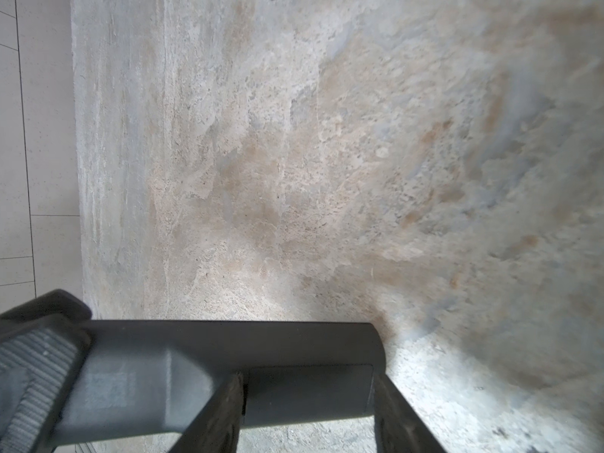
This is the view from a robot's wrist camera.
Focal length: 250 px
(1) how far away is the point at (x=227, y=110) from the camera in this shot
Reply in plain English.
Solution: The depth of the point at (x=227, y=110) is 0.18 m.
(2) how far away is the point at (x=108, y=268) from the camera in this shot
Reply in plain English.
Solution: The depth of the point at (x=108, y=268) is 0.33 m.
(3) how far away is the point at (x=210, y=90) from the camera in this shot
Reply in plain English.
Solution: The depth of the point at (x=210, y=90) is 0.19 m.
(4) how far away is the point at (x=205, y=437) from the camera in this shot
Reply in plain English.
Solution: The depth of the point at (x=205, y=437) is 0.06 m.
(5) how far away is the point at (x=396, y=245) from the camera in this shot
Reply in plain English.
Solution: The depth of the point at (x=396, y=245) is 0.12 m.
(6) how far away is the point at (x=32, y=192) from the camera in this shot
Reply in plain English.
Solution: The depth of the point at (x=32, y=192) is 0.39 m.
